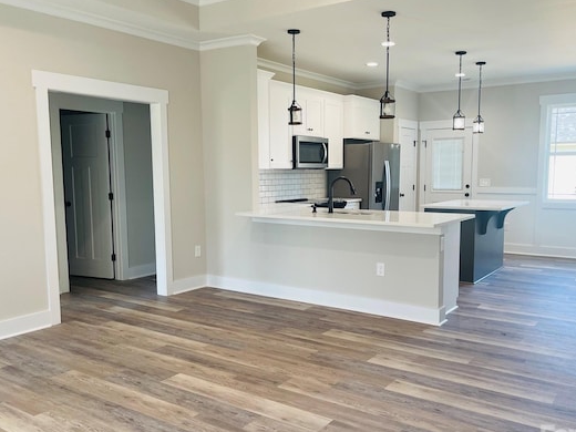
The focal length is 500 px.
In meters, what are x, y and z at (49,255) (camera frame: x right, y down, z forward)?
(-2.02, 0.34, 4.29)

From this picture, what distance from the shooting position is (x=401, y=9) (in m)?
4.18

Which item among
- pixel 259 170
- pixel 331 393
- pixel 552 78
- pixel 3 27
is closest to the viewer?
pixel 331 393

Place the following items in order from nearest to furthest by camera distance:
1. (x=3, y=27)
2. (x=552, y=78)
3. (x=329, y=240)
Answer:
(x=3, y=27) < (x=329, y=240) < (x=552, y=78)

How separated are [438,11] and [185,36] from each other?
249 cm

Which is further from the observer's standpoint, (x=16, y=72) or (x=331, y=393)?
(x=16, y=72)

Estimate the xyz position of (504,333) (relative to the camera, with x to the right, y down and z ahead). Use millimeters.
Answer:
(1737, 947, 3956)

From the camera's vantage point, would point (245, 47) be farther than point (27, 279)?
Yes

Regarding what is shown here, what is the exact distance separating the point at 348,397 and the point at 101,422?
1.37 m

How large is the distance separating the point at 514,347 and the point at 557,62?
14.5ft

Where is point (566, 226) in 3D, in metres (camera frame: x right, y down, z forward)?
(4.13, 0.16, 7.32)

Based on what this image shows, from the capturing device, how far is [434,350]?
3.63 metres

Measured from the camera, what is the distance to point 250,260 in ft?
17.8

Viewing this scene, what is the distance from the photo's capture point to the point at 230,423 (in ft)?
8.62

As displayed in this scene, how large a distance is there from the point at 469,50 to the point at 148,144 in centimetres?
412

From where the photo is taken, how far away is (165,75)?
5.21 meters

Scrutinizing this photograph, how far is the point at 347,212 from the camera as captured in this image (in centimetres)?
516

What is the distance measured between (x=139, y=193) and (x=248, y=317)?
2782mm

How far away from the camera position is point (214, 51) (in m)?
5.45

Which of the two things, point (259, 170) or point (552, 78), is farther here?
point (552, 78)

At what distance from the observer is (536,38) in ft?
17.0

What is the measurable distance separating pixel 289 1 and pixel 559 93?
495 centimetres

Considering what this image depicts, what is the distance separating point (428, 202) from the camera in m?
8.57
